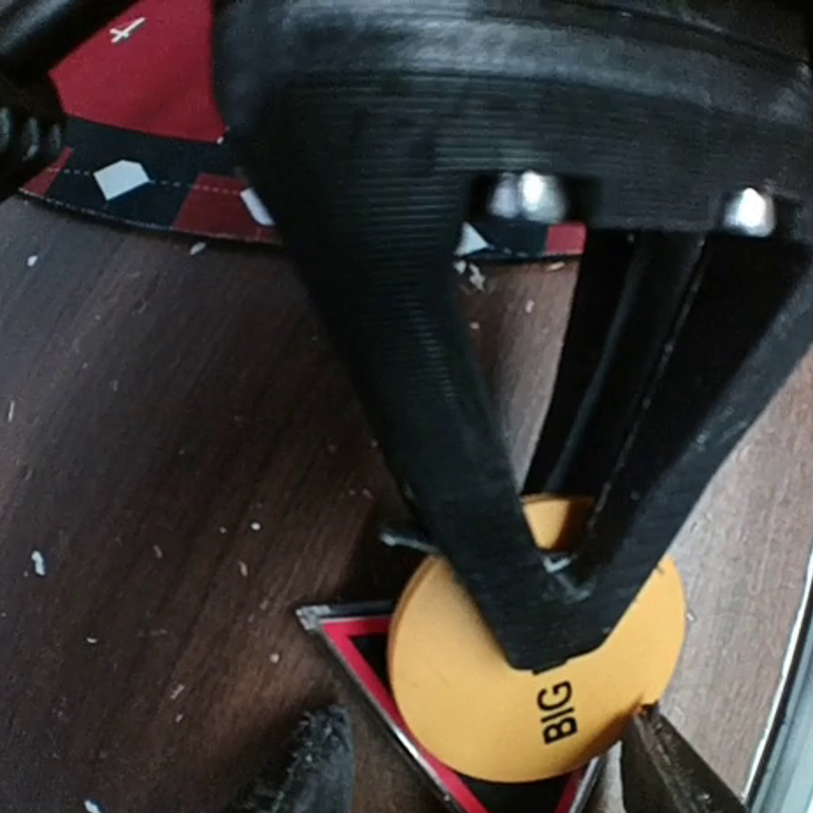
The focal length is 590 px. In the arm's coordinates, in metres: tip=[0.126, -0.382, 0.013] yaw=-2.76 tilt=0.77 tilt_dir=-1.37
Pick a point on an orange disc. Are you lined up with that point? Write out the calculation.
Orange disc: pixel (494, 720)
Going straight down, the gripper lands at: (488, 740)
Gap right in the picture ≈ -0.001 m
Gap up in the picture ≈ 0.005 m
Picture right, in the arm's axes = (cos(yaw), sin(yaw)) = (cos(-2.76), sin(-2.76)) = (-0.928, -0.372)
Picture up, in the arm's axes = (-sin(yaw), cos(yaw)) = (0.372, -0.928)
Move = gap right × picture right + gap up × picture up = -0.001 × (-0.928, -0.372) + 0.005 × (0.372, -0.928) = (0.003, -0.004) m
New position = tip + move = (0.126, -0.382) + (0.003, -0.004) = (0.129, -0.386) m
Length of the move = √(0.003² + (-0.004)²) = 0.005 m
Lined up (within 0.02 m)? 0.005 < 0.02, so yes
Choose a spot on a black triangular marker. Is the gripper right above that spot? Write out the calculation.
Black triangular marker: pixel (538, 812)
Going straight down, the gripper lands at: (488, 740)
Gap right in the picture ≈ 0.008 m
Gap up in the picture ≈ -0.014 m
Picture right, in the arm's axes = (cos(yaw), sin(yaw)) = (cos(-2.76), sin(-2.76)) = (-0.928, -0.372)
Picture up, in the arm's axes = (-sin(yaw), cos(yaw)) = (0.372, -0.928)
Move = gap right × picture right + gap up × picture up = 0.008 × (-0.928, -0.372) + (-0.014) × (0.372, -0.928) = (-0.013, 0.010) m
New position = tip + move = (0.126, -0.382) + (-0.013, 0.010) = (0.113, -0.372) m
Length of the move = √((-0.013)² + 0.010²) = 0.016 m
Lined up (within 0.02 m)? 0.016 < 0.02, so yes
